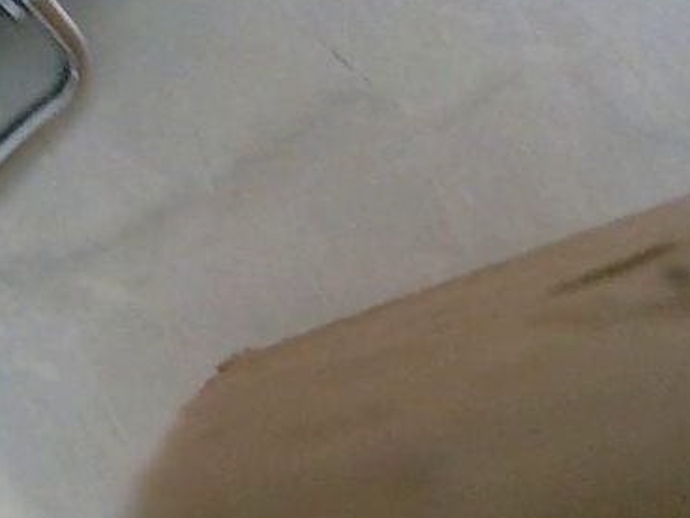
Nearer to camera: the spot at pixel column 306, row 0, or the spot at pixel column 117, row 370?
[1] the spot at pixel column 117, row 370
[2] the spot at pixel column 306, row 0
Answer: [1] the spot at pixel column 117, row 370
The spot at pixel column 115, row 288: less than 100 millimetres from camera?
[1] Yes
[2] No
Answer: [2] No
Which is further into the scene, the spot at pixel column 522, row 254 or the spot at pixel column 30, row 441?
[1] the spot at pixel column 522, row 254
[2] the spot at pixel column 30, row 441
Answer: [1] the spot at pixel column 522, row 254
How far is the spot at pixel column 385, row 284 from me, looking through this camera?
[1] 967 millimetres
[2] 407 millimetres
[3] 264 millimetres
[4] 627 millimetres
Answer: [3] 264 millimetres
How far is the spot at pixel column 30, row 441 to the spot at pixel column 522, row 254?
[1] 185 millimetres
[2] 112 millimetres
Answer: [1] 185 millimetres
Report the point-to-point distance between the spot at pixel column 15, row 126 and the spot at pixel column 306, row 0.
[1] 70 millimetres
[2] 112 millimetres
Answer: [2] 112 millimetres
